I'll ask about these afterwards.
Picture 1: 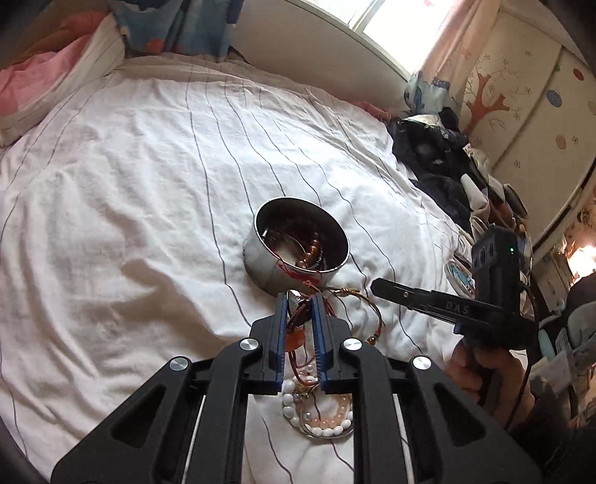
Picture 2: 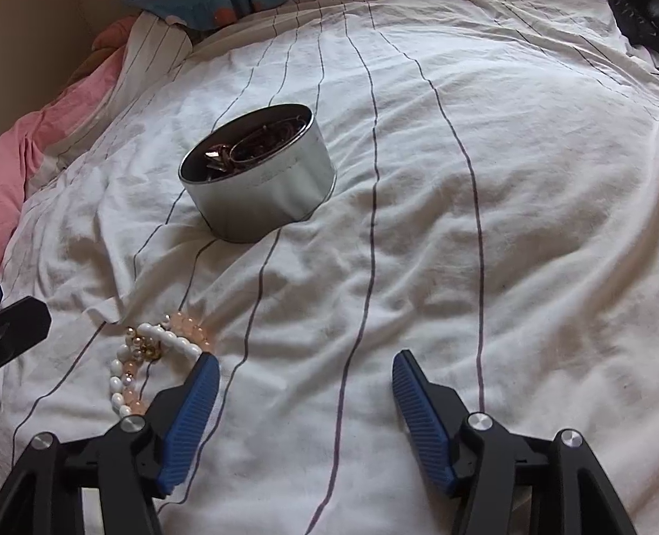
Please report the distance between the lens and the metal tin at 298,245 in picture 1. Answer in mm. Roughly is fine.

245mm

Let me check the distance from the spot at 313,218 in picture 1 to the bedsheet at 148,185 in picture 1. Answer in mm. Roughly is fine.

180mm

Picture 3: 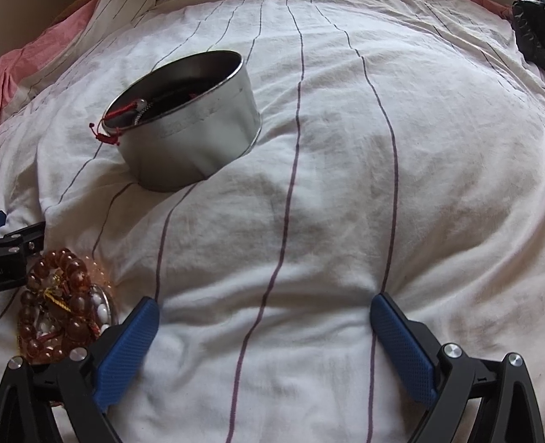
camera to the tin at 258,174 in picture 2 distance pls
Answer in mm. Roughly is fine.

165mm

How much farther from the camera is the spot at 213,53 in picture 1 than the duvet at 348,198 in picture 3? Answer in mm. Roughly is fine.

463mm

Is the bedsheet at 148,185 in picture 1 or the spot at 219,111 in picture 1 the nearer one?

The bedsheet at 148,185 in picture 1

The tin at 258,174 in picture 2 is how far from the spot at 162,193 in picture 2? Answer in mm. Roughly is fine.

124mm

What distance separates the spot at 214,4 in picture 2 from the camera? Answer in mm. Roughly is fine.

636mm

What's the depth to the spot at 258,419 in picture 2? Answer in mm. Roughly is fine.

119mm

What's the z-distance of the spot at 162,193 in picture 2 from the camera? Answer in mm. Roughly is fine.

241mm

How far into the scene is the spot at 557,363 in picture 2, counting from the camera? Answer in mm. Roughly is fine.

102mm

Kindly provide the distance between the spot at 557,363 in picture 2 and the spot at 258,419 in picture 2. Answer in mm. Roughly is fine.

119mm

